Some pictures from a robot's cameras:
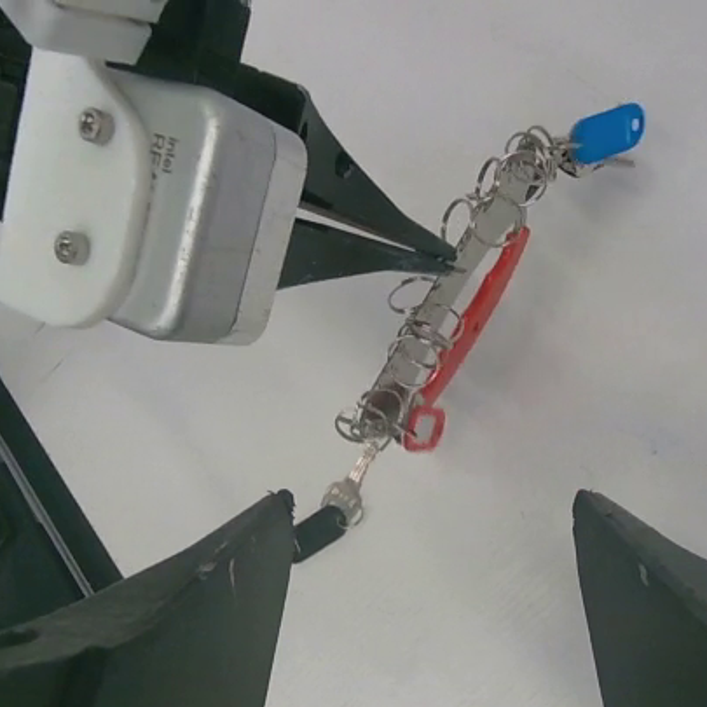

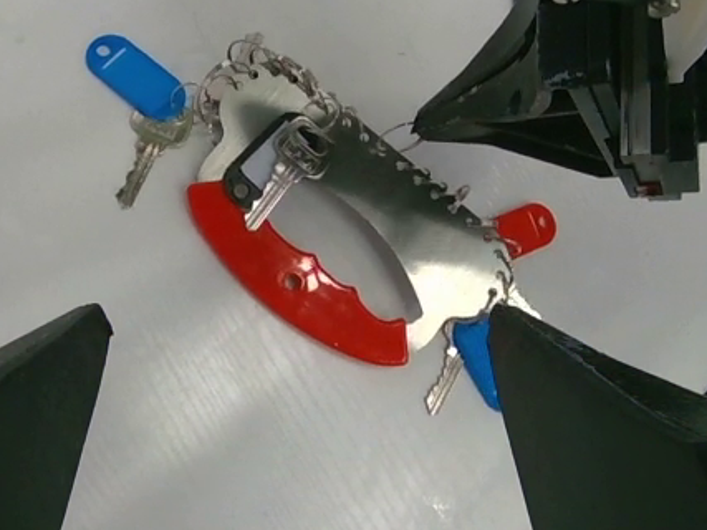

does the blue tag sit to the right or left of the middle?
left
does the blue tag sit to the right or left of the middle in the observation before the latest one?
right
